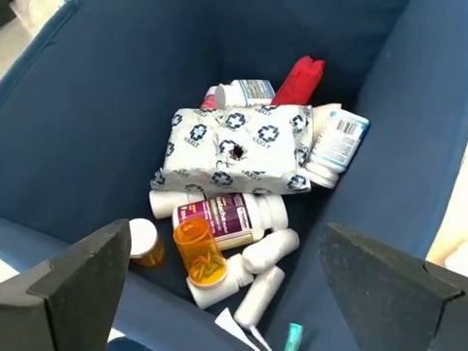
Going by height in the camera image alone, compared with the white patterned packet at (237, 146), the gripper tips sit lower.
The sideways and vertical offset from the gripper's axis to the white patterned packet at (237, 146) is 1.5 in right and 1.4 in down.
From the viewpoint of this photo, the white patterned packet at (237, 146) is 14.8 in away.
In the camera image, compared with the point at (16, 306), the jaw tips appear higher.
